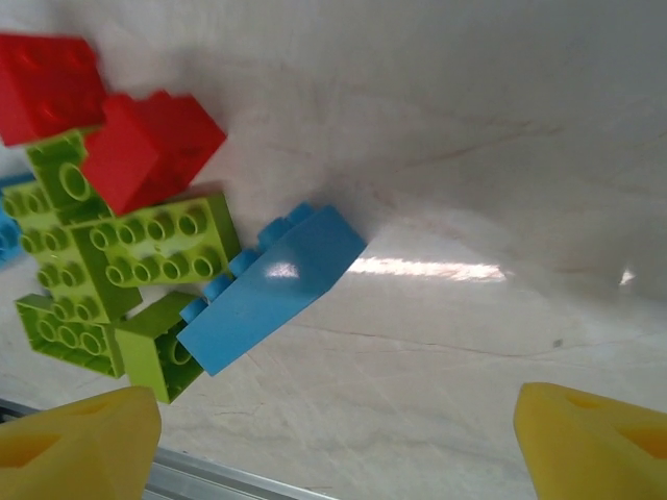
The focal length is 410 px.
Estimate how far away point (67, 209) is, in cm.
15.4
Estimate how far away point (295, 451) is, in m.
0.189
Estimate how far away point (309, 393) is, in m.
0.171
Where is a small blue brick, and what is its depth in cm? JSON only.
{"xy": [311, 249], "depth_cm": 11.2}
